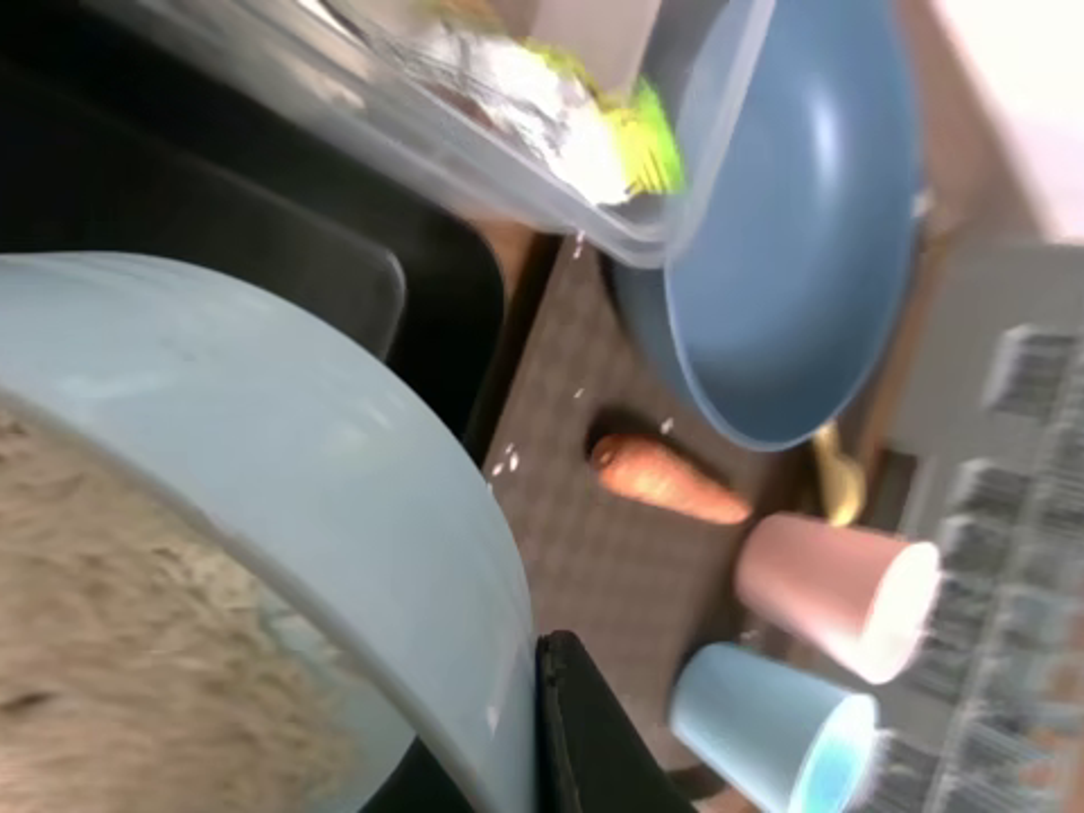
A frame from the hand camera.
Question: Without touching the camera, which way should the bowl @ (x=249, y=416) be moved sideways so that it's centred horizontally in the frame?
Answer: Right

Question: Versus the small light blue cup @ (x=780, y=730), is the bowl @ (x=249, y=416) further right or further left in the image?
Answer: Left

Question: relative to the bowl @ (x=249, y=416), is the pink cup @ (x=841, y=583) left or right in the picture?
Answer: Right

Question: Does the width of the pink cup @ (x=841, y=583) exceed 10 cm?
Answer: No

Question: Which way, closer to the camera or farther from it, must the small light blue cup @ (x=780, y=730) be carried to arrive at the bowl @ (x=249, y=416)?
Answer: Closer

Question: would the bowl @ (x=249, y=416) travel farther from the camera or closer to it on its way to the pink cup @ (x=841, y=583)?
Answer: Farther

